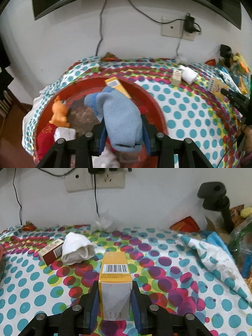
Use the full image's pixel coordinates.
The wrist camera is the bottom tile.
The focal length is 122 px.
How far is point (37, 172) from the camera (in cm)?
27.9
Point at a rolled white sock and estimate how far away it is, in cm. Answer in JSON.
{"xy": [77, 249], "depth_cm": 21.6}
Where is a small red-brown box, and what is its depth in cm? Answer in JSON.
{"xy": [51, 251], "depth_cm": 23.2}
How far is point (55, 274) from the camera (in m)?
0.21
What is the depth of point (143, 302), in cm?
8.5
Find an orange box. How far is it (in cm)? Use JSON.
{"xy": [115, 277], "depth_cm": 10.5}
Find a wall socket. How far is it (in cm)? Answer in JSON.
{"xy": [107, 182], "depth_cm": 27.9}
